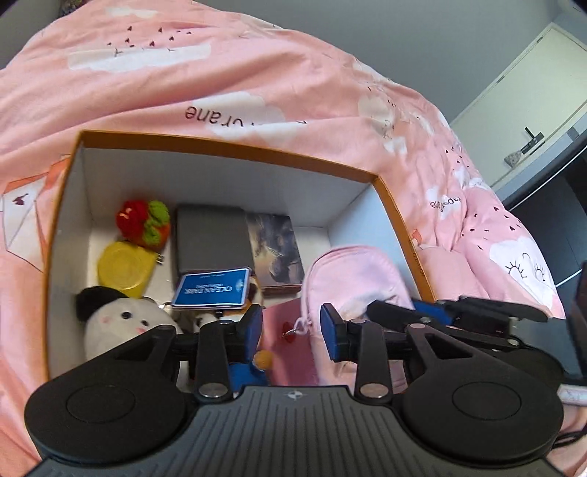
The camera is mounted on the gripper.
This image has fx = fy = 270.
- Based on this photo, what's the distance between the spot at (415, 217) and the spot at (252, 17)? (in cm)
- 71.7 centimeters.
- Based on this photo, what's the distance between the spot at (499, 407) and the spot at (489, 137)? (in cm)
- 249.7 centimeters.
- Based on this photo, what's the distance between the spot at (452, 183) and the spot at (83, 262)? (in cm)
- 87.7 centimeters.
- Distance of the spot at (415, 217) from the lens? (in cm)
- 47.6 centimeters.
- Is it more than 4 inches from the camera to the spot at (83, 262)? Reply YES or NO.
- YES.
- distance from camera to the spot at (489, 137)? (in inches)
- 68.0 inches.
